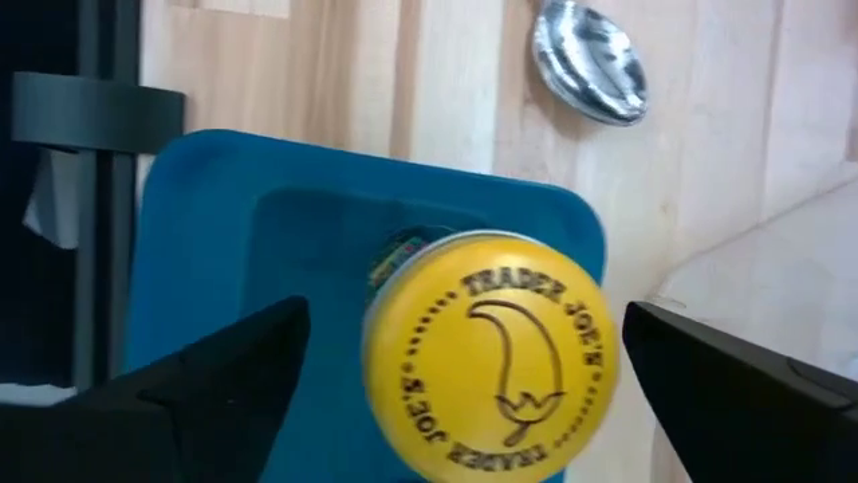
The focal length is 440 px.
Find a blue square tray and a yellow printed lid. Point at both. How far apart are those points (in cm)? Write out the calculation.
Blue square tray: at (229, 228), depth ≈ 17.1 cm
Yellow printed lid: at (489, 354), depth ≈ 7.5 cm
Gap across the image ≈ 9.2 cm
Depth gap = 17.1 - 7.5 = 9.6 cm
Distance = √(gap across the image² + depth gap²) = √(9.2² + 9.6²) = 13.3 cm
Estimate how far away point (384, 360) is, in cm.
7.6
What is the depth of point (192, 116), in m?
0.171
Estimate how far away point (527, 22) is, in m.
0.185
